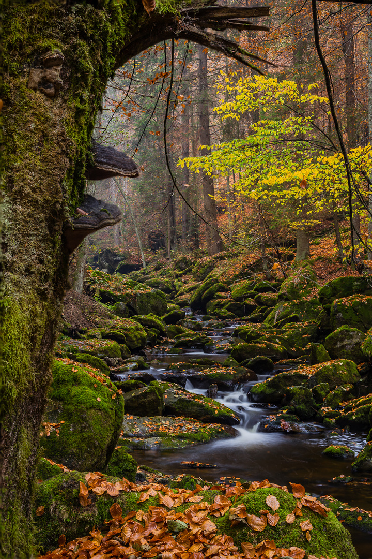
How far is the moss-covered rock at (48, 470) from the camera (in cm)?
349.8
